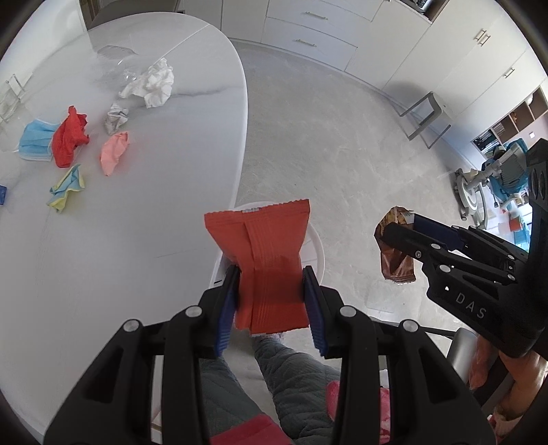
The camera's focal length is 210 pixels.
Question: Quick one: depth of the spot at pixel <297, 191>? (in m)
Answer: About 1.049 metres from the camera.

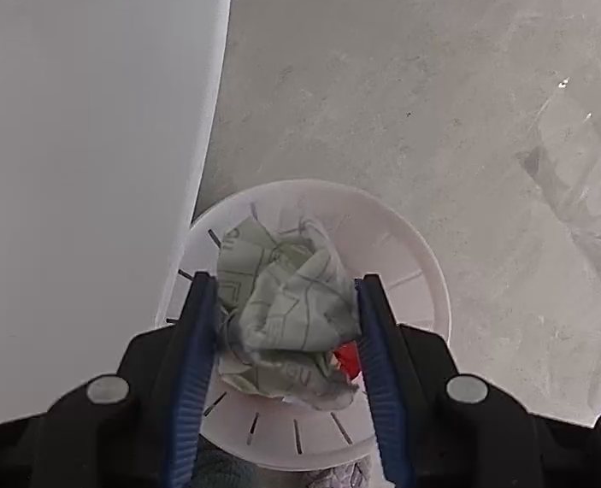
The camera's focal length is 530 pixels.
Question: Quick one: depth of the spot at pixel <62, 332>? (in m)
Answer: About 0.200 metres from the camera.

